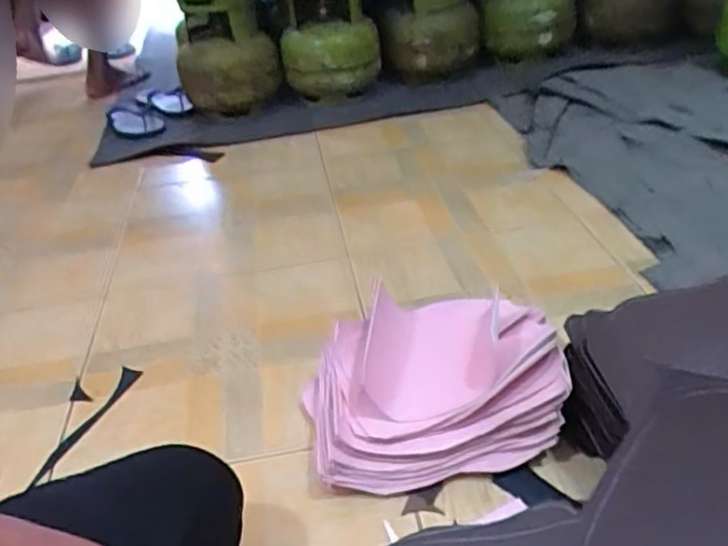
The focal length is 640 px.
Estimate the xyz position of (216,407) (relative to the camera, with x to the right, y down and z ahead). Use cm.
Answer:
(-18.5, 16.9, 80.6)

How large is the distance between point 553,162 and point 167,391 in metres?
0.854

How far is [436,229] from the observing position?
1.165 meters

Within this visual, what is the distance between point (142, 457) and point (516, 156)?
1107mm

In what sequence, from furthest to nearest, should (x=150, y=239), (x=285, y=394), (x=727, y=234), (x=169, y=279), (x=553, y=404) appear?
(x=150, y=239) → (x=169, y=279) → (x=727, y=234) → (x=285, y=394) → (x=553, y=404)

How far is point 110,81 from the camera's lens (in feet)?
6.722

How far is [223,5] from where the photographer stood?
1557mm

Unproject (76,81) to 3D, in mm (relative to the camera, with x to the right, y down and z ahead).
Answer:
(-951, -633, 2141)

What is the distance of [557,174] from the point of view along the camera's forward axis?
1218 millimetres

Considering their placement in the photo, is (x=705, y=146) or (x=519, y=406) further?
(x=705, y=146)

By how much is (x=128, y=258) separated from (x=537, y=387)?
2.812 ft

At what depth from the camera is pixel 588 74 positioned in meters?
1.539

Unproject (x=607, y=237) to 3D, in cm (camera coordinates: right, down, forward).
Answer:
(43.4, -6.4, 115.3)

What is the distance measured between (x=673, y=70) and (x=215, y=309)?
115.8cm

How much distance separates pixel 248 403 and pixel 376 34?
3.271ft

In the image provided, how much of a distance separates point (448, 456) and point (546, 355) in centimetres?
14.6

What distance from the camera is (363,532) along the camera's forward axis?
64.6cm

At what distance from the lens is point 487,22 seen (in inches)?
60.92

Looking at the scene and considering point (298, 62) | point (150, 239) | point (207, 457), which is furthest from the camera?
point (298, 62)

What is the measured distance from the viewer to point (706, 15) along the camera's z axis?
140.3cm

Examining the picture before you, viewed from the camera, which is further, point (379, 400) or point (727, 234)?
point (727, 234)

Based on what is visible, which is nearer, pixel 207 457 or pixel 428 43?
pixel 207 457

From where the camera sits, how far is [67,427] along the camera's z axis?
80.9 centimetres
